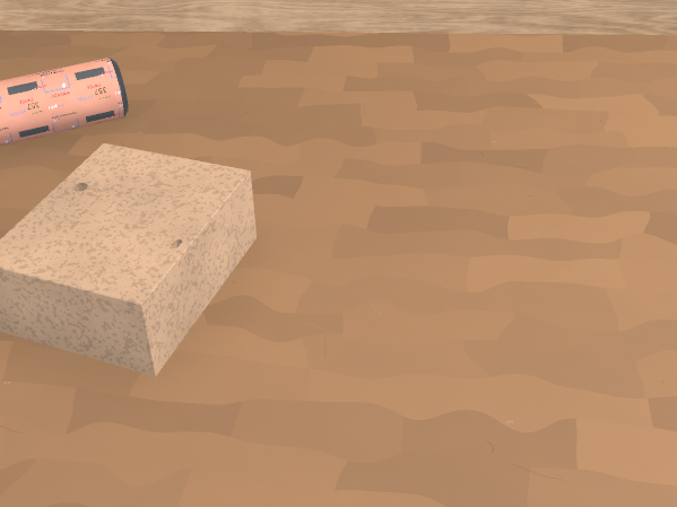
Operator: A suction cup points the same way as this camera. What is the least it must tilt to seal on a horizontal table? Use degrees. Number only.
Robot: 52
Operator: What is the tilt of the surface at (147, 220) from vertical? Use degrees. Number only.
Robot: 90
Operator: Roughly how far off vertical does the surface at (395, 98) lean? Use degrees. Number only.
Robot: 90
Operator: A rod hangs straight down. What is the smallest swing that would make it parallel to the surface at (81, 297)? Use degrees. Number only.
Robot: 0
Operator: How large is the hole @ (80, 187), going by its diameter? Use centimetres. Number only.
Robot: 1.1
